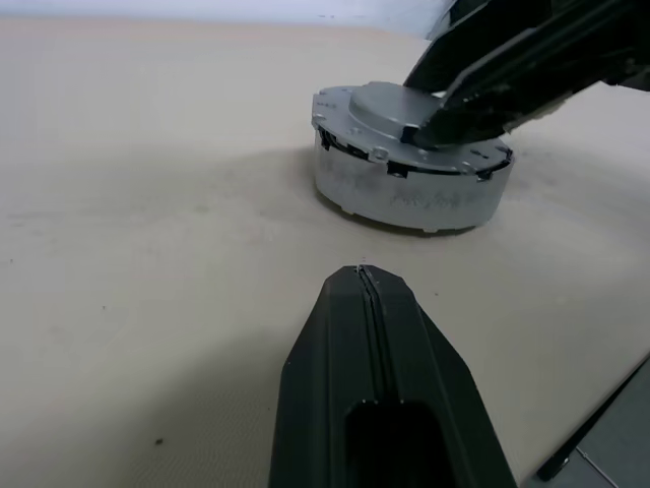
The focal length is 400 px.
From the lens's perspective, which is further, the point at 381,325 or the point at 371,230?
the point at 371,230

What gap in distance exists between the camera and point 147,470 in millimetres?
81

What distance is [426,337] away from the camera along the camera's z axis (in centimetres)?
6.7

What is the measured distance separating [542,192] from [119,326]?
0.703 ft

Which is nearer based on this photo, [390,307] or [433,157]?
[390,307]

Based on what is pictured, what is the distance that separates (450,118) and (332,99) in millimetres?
65

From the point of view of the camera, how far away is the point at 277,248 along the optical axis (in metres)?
0.146

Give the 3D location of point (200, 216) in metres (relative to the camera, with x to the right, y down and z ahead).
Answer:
(-0.049, -0.012, 0.158)

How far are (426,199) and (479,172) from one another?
23 millimetres

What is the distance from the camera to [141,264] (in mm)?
131

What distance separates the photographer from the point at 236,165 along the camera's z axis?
0.646 ft

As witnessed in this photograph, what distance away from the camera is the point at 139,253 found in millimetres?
136

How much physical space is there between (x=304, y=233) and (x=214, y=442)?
0.282 feet

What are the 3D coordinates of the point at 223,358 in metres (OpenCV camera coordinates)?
(-0.026, 0.029, 0.103)

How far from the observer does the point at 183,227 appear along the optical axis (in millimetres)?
151

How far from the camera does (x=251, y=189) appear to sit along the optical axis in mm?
180

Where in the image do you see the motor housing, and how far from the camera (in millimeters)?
[406, 197], 159 millimeters
